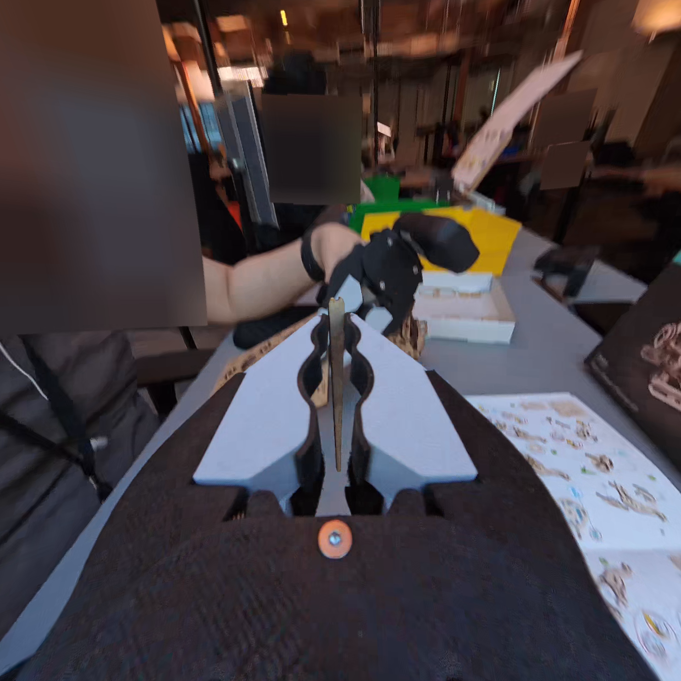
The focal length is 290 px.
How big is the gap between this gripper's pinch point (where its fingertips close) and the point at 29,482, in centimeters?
33.0

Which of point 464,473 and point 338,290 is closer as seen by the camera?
point 464,473

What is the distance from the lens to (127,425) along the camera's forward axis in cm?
36.7

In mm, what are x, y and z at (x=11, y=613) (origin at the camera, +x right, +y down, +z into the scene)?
(-277, 229, 240)

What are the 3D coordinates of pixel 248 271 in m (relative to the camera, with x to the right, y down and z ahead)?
(-0.142, -0.106, 0.441)

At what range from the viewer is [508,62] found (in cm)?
471.5

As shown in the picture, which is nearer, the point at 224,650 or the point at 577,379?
the point at 224,650

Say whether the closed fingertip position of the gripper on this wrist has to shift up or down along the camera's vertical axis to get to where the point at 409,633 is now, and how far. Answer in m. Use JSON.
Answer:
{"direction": "down", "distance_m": 0.054}

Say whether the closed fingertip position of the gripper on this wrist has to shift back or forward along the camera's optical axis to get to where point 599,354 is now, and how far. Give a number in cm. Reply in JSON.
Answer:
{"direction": "forward", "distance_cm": 18.6}

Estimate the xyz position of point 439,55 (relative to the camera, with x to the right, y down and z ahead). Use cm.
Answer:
(165.4, -476.5, 478.3)

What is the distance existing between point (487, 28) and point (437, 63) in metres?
0.81

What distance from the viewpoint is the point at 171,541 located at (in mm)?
53

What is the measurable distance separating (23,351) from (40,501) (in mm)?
140

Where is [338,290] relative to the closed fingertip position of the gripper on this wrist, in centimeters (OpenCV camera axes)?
(0.0, -3.4, 11.8)

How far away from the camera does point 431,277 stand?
575 mm

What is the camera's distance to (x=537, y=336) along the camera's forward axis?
1.403 feet

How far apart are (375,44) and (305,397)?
2.87 meters

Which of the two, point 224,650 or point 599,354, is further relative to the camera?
point 599,354

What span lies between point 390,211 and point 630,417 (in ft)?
2.78

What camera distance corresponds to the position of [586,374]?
0.35 meters

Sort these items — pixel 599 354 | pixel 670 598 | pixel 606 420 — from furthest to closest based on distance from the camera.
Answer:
pixel 599 354 > pixel 606 420 > pixel 670 598

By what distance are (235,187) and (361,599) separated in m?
0.93

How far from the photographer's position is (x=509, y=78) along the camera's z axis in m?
4.78

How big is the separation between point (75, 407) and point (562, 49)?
5.93 meters

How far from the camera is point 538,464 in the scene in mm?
249

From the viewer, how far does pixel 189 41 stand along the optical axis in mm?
4661

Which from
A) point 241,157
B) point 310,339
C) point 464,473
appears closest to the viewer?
point 464,473
